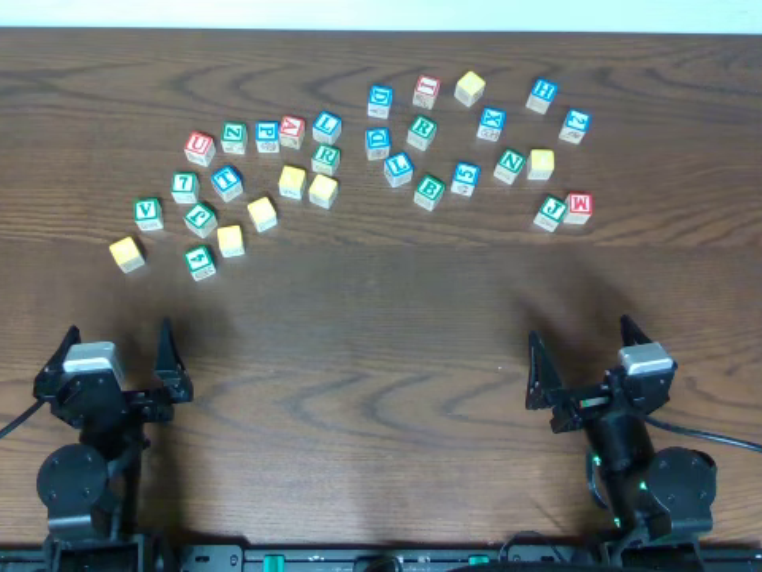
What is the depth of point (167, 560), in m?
0.706
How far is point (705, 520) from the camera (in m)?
0.580
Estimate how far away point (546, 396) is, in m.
0.692
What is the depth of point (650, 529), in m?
0.626
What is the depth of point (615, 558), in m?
0.651
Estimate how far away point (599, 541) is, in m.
0.710
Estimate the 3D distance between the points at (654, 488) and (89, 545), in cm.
48.3
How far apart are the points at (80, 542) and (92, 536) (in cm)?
3.0
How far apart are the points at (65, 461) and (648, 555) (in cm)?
51.1
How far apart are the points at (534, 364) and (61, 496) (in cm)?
46.5
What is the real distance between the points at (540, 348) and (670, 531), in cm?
21.0
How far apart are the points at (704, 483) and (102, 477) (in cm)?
49.0
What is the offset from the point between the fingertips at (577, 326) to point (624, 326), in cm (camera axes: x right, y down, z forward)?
4.9, 0.0, -0.3
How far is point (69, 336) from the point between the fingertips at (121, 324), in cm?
5.2
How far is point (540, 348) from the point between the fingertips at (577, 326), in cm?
5.9
